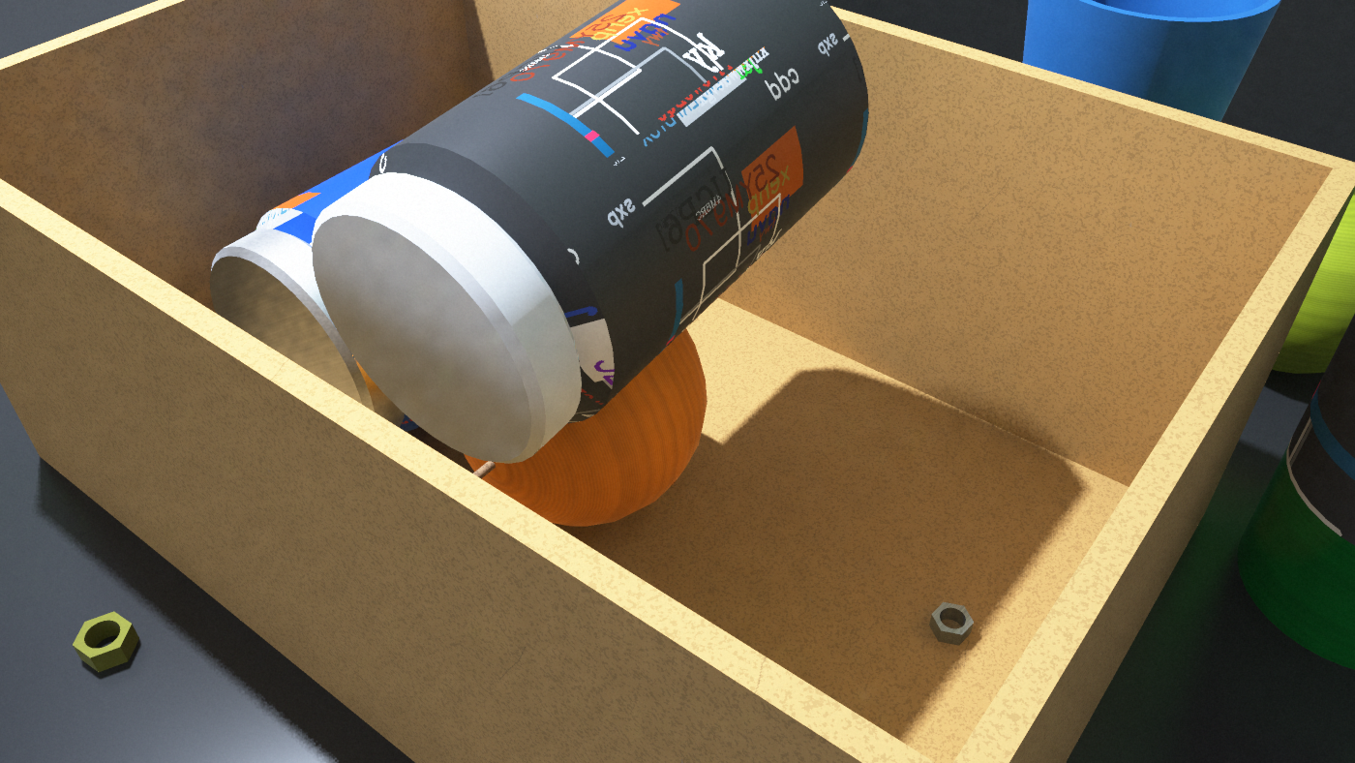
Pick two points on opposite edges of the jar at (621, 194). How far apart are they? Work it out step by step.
Real size ≈ 13.8 cm
Edges: (363, 367), (852, 41)
Apparent size = √((852 − 363)² + (367 − 41)²) = 588 px
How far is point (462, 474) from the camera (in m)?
0.186
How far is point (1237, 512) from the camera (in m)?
0.340
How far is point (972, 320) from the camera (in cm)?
34.6
